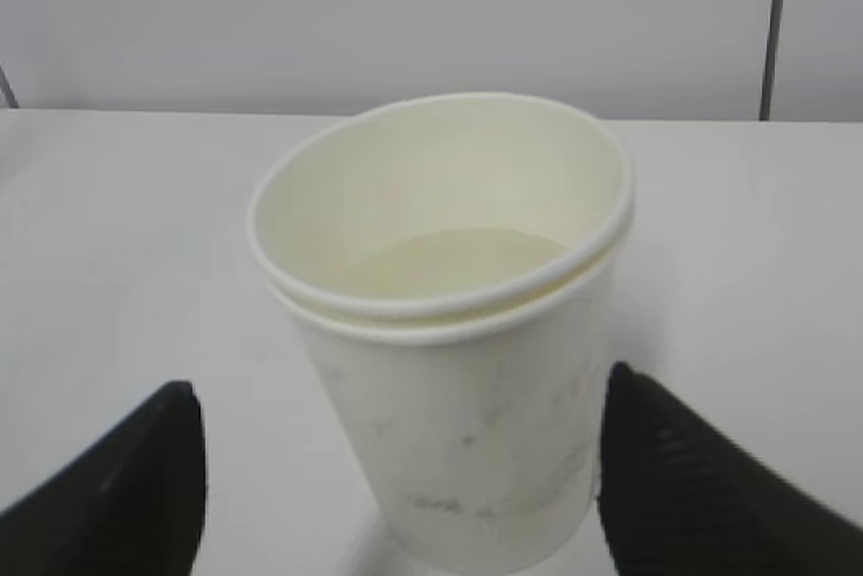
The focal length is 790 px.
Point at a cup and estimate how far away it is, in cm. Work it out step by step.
Location: (435, 238)
Opposite edges: (391, 106), (588, 503)
Span in the image = √((588 - 391)² + (503 - 106)²) = 443 px
Physical span ≈ 10.1 cm
Distance = focal length × physical span / span in the image = 790 × 10.1 / 443 = 18.0 cm
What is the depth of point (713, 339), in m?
0.226
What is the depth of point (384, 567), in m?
0.184
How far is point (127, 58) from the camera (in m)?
0.427
